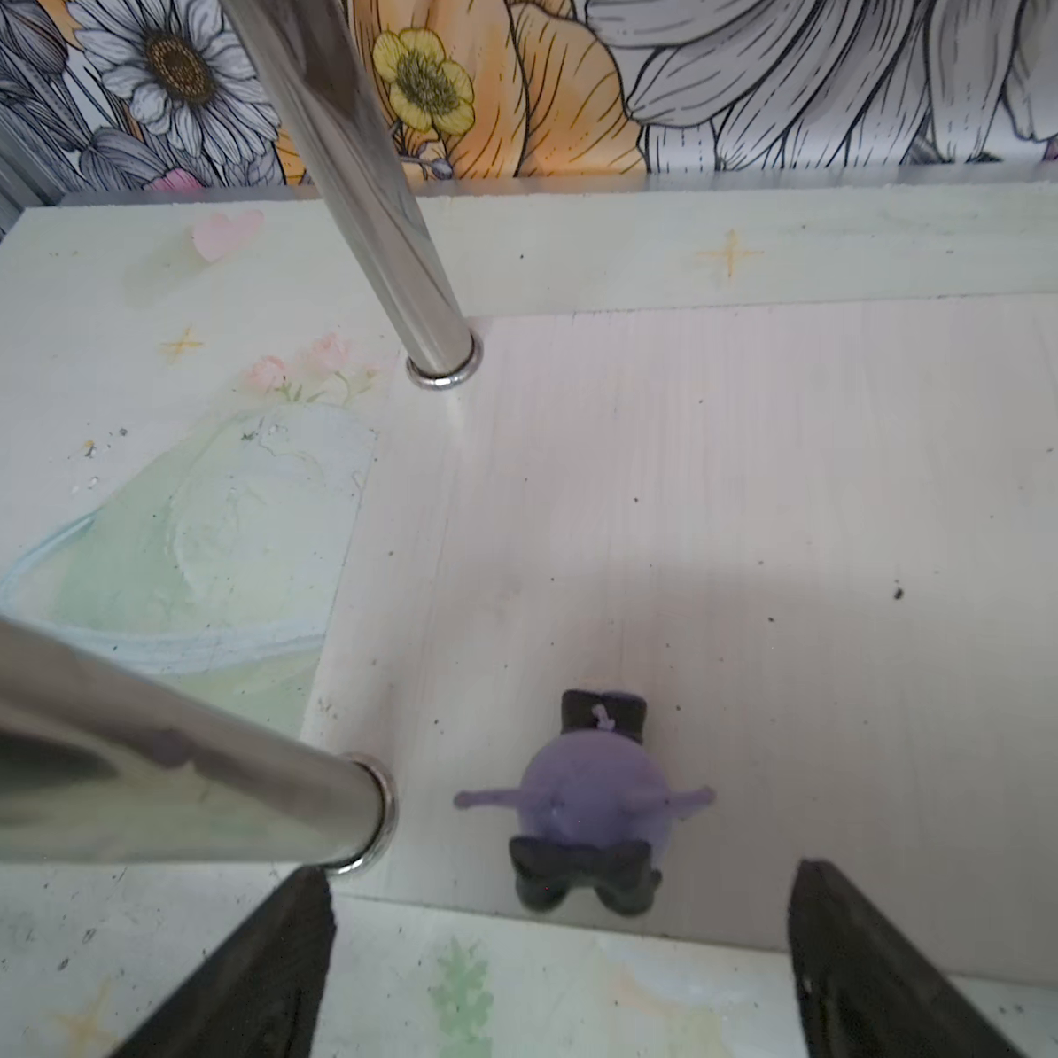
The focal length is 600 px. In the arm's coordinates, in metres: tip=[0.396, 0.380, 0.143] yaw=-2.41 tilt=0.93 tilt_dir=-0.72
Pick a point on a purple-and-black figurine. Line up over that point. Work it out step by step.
Purple-and-black figurine: pixel (599, 808)
Spot straight below the gripper: (578, 891)
Offset right in the picture ≈ 0.005 m
Offset up in the picture ≈ 0.014 m
Picture right, in the arm's axes = (cos(yaw), sin(yaw)) = (cos(-2.41), sin(-2.41)) = (-0.744, -0.668)
Picture up, in the arm's axes = (-sin(yaw), cos(yaw)) = (0.668, -0.744)
Move = offset right · picture right + offset up · picture up = 0.005 · (-0.744, -0.668) + 0.014 · (0.668, -0.744) = (0.006, -0.014) m
Goal = tip + move = (0.396, 0.380) + (0.006, -0.014) = (0.402, 0.366) m
Length of the move = √(0.006² + (-0.014)²) = 0.015 m
Already lined up (within 0.02 m)? 0.015 < 0.02, so yes
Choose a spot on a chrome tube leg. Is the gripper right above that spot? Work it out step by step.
Chrome tube leg: pixel (291, 29)
Spot straight below the gripper: (578, 891)
Offset right in the picture ≈ -0.054 m
Offset up in the picture ≈ 0.168 m
Picture right, in the arm's axes = (cos(yaw), sin(yaw)) = (cos(-2.41), sin(-2.41)) = (-0.744, -0.668)
Picture up, in the arm's axes = (-sin(yaw), cos(yaw)) = (0.668, -0.744)
Move = offset right · picture right + offset up · picture up = -0.054 · (-0.744, -0.668) + 0.168 · (0.668, -0.744) = (0.152, -0.089) m
Goal = tip + move = (0.396, 0.380) + (0.152, -0.089) = (0.548, 0.291) m
Length of the move = √(0.152² + (-0.089)²) = 0.176 m
Lined up (within 0.02 m)? 0.176 ≥ 0.02, so no
